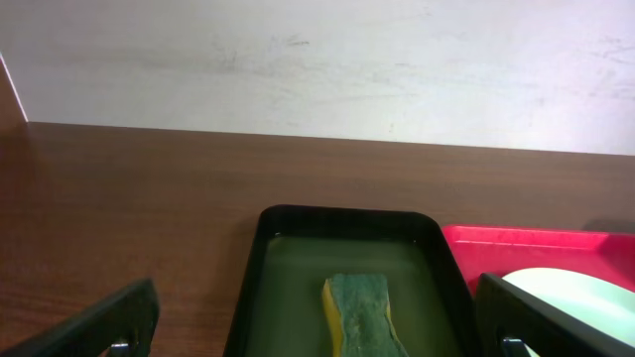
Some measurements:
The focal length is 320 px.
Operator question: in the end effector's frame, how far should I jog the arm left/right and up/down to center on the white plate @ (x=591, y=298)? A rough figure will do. right: 262 millimetres, down: 165 millimetres
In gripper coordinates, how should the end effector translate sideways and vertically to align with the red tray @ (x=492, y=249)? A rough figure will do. right: 201 millimetres, down: 163 millimetres
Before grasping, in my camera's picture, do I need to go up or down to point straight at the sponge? down
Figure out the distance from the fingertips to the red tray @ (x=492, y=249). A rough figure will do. 343 millimetres
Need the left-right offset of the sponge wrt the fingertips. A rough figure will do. right: 31 millimetres
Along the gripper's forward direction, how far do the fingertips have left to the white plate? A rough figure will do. 153 millimetres
